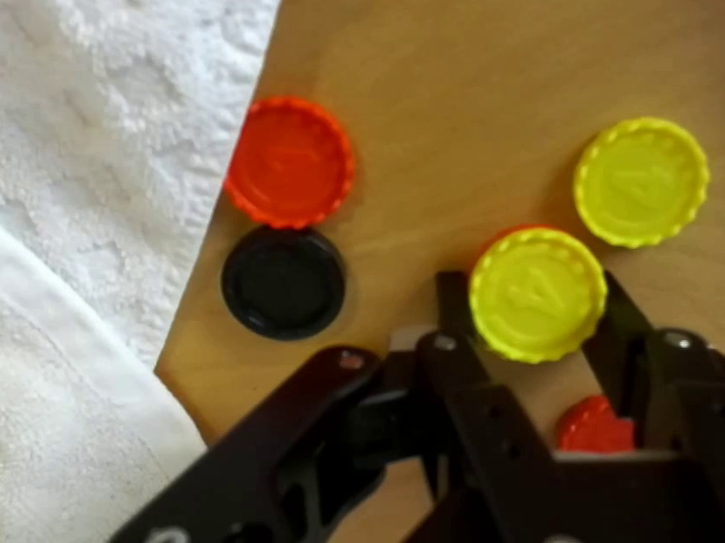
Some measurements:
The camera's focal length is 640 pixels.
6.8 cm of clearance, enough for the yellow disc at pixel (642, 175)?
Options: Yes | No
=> Yes
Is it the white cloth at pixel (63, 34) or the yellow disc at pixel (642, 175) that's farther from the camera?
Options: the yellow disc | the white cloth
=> the yellow disc
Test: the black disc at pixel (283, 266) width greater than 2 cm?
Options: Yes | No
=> Yes
